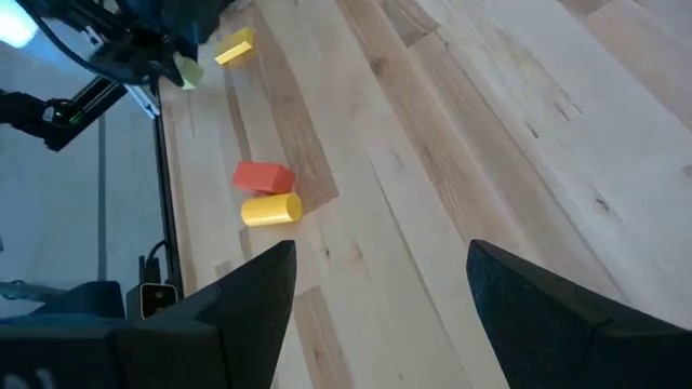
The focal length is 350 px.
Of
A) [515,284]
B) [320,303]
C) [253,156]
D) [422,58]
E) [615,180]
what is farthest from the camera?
[253,156]

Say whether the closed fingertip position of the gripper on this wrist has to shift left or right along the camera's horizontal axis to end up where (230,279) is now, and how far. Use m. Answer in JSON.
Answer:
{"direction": "left", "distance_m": 0.037}

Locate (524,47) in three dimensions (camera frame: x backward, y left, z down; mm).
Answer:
(-318, -158, -138)

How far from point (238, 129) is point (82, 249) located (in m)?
2.092

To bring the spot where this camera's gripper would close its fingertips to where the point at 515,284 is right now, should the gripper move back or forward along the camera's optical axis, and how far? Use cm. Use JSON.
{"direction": "back", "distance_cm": 3.0}

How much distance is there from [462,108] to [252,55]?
12.63 inches

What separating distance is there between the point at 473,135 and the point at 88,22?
1.885ft

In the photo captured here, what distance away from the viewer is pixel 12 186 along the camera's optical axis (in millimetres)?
2648

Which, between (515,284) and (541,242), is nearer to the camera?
(515,284)

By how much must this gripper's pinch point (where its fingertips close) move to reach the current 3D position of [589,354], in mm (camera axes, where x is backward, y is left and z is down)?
(51, -30, 8)

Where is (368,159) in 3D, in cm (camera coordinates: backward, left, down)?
(-35.9, -1.7, -3.9)

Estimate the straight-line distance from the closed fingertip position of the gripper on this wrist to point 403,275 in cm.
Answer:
20.8

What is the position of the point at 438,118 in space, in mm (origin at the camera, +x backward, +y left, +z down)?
(-337, -83, -76)

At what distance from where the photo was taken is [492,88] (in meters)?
0.321

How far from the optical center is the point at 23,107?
60.7cm

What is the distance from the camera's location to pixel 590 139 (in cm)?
27.2

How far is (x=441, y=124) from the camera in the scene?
1.093 feet

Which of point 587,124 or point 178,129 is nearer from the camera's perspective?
point 587,124

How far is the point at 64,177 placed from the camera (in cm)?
231.7

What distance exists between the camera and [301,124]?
41.5cm

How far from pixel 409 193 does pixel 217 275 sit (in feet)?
0.794

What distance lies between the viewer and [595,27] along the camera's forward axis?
29.5 cm

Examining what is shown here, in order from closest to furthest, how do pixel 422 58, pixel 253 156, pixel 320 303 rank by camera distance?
pixel 320 303 → pixel 422 58 → pixel 253 156

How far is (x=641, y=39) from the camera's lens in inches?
10.88

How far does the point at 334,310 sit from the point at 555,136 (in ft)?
0.799

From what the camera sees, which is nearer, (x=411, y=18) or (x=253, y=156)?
(x=411, y=18)
